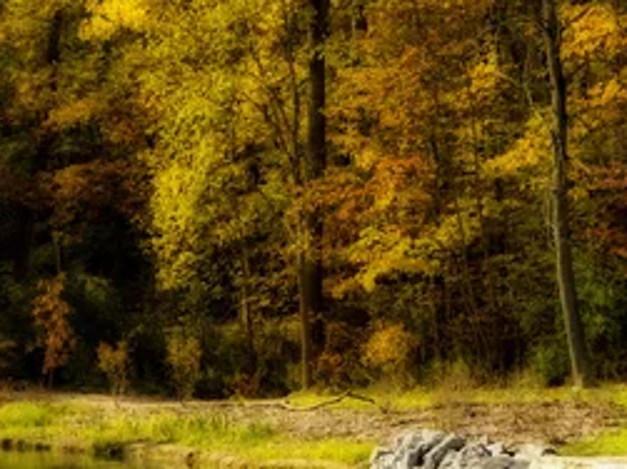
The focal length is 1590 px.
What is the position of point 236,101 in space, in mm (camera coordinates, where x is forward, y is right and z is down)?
(27970, -1369, -2361)

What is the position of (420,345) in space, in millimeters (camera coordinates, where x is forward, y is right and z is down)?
(28846, 1938, 2008)

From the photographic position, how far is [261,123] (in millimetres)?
28884

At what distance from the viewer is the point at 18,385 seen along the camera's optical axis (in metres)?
30.4

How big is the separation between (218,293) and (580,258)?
25.9ft

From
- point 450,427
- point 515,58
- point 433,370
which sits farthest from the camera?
point 515,58

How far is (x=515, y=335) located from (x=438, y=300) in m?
1.58

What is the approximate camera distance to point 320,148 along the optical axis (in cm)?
2837

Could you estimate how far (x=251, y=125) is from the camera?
28.7m

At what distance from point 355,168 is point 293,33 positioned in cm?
268

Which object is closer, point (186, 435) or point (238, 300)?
point (186, 435)

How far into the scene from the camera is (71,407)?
25098 millimetres

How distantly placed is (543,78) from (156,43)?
7.17 meters

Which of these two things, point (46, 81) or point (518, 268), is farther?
point (46, 81)

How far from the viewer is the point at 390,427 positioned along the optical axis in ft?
68.1

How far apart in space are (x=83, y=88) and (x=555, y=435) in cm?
1796

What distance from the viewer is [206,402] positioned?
25.8 m

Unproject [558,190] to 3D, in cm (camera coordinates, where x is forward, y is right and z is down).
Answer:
(2355, 361, -65)

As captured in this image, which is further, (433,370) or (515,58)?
(515,58)

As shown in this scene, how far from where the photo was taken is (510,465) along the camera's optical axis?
712 inches

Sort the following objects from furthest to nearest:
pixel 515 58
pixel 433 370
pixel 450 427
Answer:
pixel 515 58, pixel 433 370, pixel 450 427

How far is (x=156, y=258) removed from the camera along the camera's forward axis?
109 feet

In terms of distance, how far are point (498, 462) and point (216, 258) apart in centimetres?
1516
